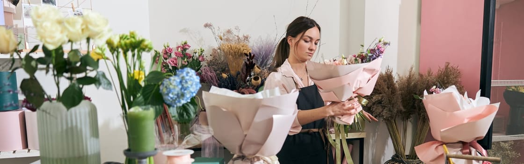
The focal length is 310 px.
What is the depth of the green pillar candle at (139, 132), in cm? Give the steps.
Endpoints: (139, 106), (140, 152)
Physical span ~ 11.6 cm
Span in pixels = sqrt((140 - 139)**2 + (152 - 106)**2) = 46 px
Depth = focal length * physical span / span in pixels = 310 * 11.6 / 46 = 78.2 cm
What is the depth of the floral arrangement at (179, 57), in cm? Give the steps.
Endpoints: (153, 61), (204, 57)
Physical span ~ 38.8 cm
Span in pixels = sqrt((204 - 153)**2 + (61 - 57)**2) = 51 px
Depth = focal length * physical span / span in pixels = 310 * 38.8 / 51 = 235.8 cm
